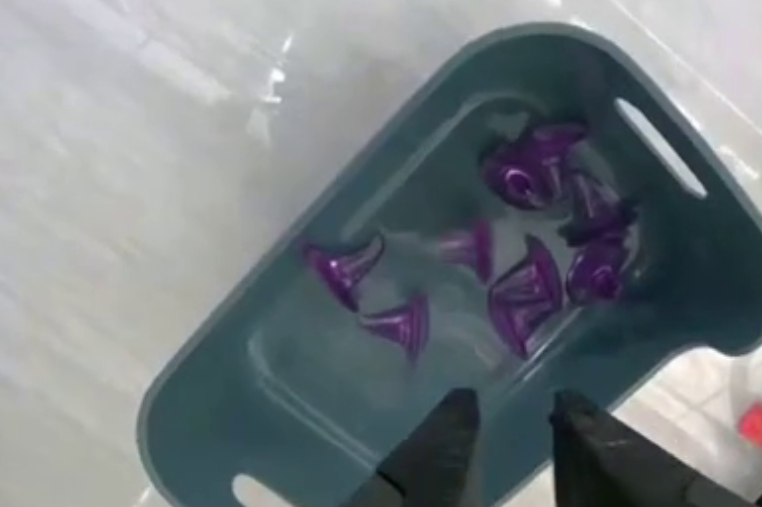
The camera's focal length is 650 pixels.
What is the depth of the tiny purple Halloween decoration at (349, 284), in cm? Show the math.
Real size ≈ 1.9 cm
Edges: (345, 253), (353, 310)
Size in the image = √((353 - 345)² + (310 - 253)²) = 58 px
Distance = focal length × real size / size in the image = 650 × 1.9 / 58 = 21.3 cm
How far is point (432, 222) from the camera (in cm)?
20.2
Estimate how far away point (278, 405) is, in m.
0.218
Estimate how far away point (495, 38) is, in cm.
13.0
